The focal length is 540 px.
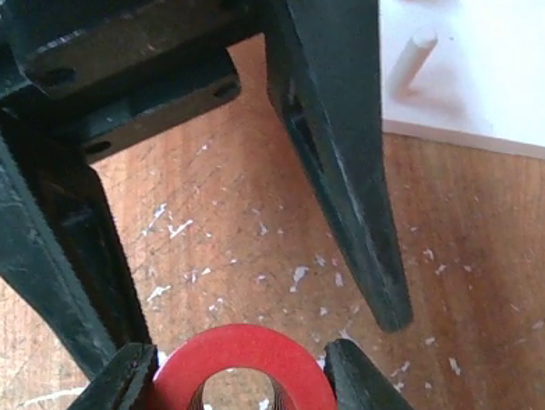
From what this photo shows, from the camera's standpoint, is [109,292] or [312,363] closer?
[312,363]

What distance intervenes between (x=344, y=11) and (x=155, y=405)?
7.5cm

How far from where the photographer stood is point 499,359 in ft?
1.015

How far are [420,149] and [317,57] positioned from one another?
0.857 feet

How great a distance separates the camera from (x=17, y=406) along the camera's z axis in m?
0.272

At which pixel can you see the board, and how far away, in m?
(508, 85), 0.354 m

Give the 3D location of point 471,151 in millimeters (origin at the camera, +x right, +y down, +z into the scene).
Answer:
(127, -34, 352)

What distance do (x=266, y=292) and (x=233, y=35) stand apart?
0.194 meters

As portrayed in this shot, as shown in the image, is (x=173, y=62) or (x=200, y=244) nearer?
(x=173, y=62)

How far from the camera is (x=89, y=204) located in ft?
0.453

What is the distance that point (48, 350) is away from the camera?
282 mm

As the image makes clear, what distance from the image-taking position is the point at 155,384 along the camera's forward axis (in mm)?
81

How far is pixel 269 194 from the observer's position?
32.6 cm

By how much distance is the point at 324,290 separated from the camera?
1.018 ft

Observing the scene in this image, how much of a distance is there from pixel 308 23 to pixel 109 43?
0.038m

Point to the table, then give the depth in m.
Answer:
(215,211), 0.319 m

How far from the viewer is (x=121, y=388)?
7.4 cm

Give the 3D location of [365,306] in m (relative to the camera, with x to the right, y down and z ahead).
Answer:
(0.052, 0.056, 0.310)
